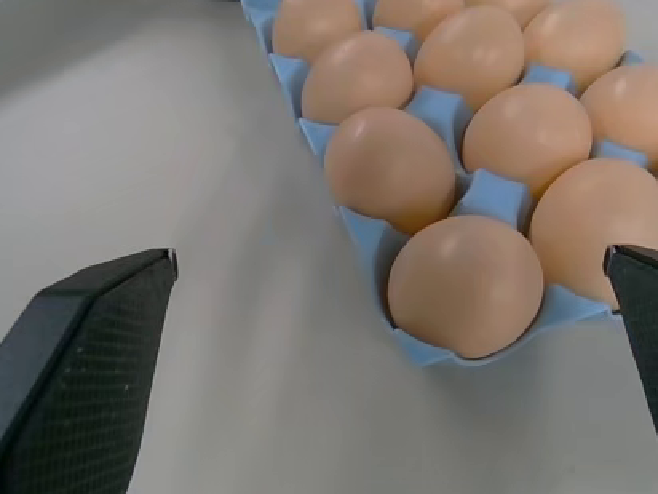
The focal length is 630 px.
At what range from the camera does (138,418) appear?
8.7 centimetres

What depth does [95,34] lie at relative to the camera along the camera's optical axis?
353 millimetres

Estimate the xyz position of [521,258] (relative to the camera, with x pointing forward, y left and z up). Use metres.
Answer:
(0.171, -0.053, -0.003)

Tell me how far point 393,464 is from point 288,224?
104mm

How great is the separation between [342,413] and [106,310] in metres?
0.127

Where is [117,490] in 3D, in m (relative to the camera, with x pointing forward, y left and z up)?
(0.078, 0.025, -0.029)

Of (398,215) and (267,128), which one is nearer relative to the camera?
(398,215)

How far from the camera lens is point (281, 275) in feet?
0.755

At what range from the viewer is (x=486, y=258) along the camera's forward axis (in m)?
0.168

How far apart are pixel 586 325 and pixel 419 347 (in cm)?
7.4

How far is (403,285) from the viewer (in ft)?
0.582

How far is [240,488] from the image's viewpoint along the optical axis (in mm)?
179

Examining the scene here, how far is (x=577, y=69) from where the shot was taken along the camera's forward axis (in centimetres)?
25.1

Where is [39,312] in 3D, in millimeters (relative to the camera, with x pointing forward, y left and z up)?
(73, 33, -7)

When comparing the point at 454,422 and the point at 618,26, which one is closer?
the point at 454,422

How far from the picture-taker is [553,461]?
178 millimetres

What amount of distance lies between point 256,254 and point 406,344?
0.283 feet

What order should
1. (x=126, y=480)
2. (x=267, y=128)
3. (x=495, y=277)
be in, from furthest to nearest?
(x=267, y=128) > (x=495, y=277) > (x=126, y=480)

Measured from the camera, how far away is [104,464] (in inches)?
2.94

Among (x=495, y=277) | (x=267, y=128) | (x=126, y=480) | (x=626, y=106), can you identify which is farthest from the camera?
(x=267, y=128)

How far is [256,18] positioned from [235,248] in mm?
115
